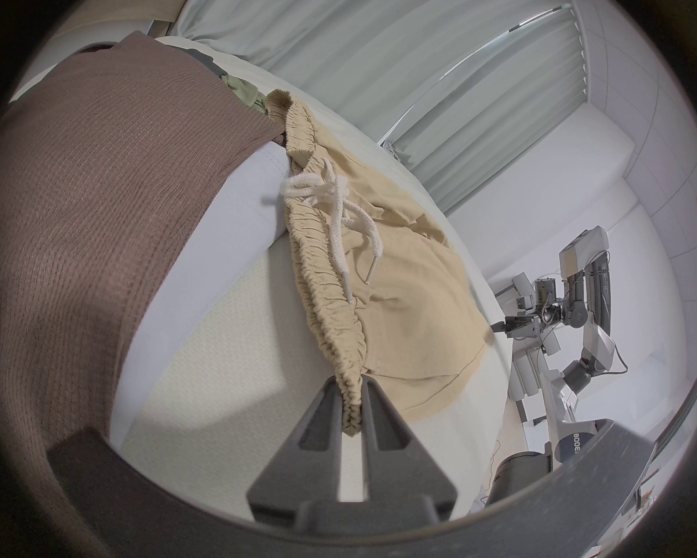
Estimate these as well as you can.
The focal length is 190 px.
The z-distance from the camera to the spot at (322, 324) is 0.090m.
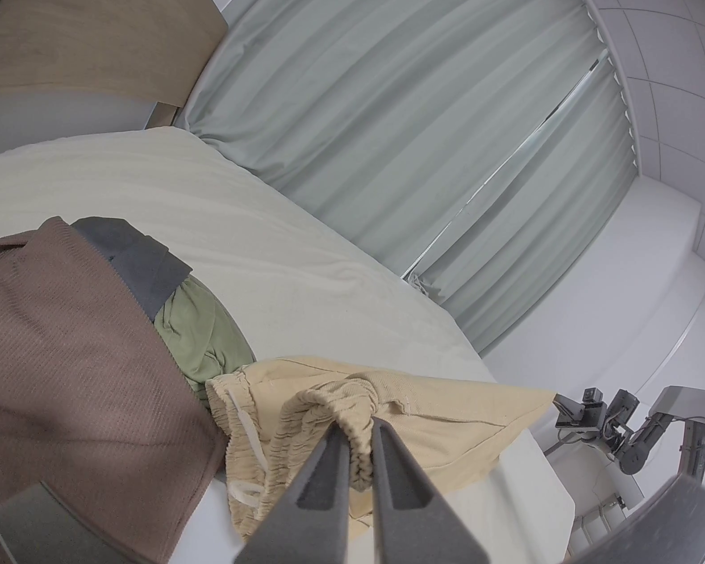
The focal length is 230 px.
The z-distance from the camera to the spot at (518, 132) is 1.029m.
